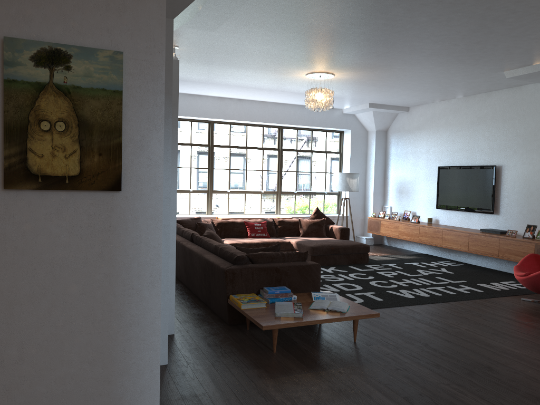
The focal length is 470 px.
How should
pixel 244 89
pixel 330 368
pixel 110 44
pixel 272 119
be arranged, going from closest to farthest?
pixel 110 44 → pixel 330 368 → pixel 244 89 → pixel 272 119

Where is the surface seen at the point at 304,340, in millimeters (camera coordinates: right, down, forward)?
(299, 1212, 4112)

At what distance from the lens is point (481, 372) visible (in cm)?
353

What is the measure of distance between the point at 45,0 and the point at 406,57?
4894 millimetres

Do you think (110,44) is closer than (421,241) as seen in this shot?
Yes

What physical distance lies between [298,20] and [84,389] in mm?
3854

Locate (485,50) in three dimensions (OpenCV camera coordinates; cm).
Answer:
(254, -179, 550)

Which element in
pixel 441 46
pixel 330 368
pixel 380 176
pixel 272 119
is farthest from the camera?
pixel 380 176

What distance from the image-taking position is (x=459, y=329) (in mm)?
4547

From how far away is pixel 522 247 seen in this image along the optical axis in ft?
22.5

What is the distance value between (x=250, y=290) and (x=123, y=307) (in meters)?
2.46

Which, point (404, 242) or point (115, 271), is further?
point (404, 242)

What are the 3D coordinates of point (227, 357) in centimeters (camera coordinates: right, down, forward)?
(-34, 122, 367)

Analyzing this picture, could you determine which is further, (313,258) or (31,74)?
(313,258)

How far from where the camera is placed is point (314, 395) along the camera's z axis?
306 cm

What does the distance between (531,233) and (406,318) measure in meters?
3.35

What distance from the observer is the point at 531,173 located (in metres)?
7.24

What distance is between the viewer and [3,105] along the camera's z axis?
187cm

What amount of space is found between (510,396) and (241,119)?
23.9ft

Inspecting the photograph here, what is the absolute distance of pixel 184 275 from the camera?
590 cm

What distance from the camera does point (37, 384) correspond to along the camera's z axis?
1.98 m

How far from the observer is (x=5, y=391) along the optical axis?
76.1 inches

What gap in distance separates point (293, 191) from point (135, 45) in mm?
8385
